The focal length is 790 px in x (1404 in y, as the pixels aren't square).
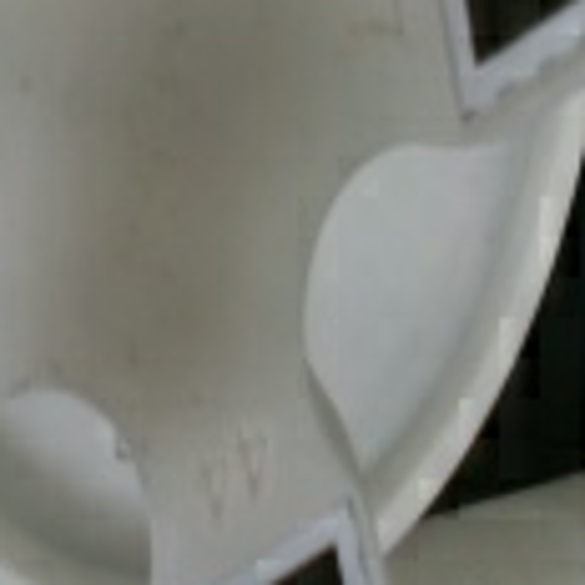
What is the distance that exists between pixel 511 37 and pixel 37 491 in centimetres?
15.4

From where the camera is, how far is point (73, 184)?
86 mm

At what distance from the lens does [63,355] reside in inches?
3.55

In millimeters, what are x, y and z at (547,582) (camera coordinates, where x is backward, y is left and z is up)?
(-212, -66, -42)

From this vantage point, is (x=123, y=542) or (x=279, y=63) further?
(x=123, y=542)

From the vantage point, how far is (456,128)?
0.298ft

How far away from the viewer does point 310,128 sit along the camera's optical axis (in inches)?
3.48

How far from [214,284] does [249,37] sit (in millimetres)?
16

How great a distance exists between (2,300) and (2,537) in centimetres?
12.7

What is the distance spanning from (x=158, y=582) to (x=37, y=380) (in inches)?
0.80

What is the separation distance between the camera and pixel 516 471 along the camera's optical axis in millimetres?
230

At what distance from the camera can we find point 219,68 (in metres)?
0.086

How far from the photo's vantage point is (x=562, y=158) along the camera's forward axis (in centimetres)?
19.6

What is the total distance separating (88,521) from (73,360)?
128mm

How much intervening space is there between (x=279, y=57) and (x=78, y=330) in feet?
0.094

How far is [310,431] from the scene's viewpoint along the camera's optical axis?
0.096 metres

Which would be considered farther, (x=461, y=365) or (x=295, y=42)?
(x=461, y=365)

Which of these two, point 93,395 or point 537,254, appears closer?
point 93,395

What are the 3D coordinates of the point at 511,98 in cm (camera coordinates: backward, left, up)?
(-9.1, -2.5, 1.2)

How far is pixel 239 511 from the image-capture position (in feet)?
0.318

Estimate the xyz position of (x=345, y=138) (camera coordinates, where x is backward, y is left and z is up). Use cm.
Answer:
(-8.9, -0.6, 1.0)
